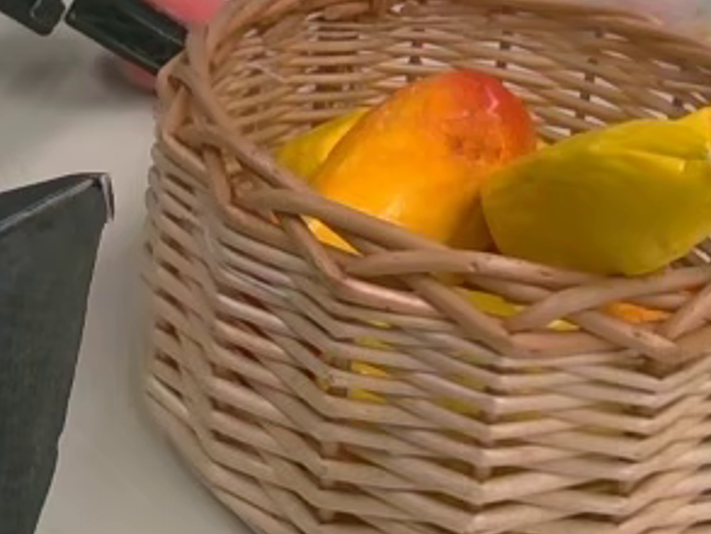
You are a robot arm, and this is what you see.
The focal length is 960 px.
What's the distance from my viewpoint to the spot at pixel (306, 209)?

Approx. 7.7 in.

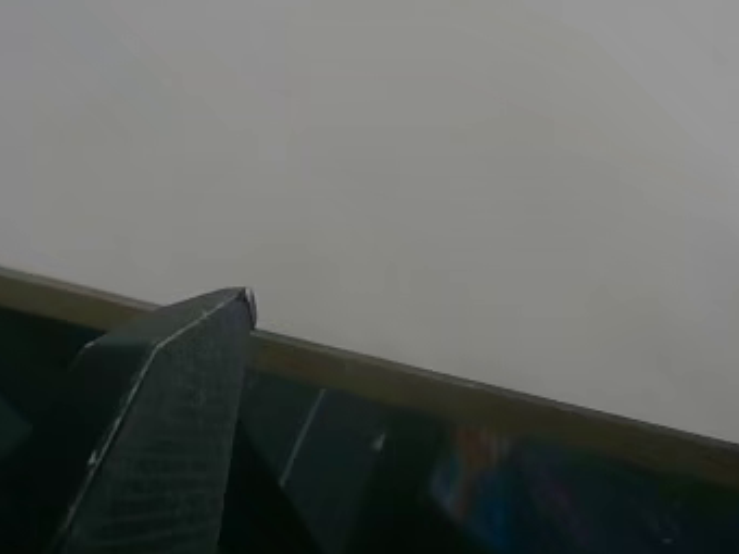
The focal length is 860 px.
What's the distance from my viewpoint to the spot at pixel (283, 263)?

Approx. 6.7 in.

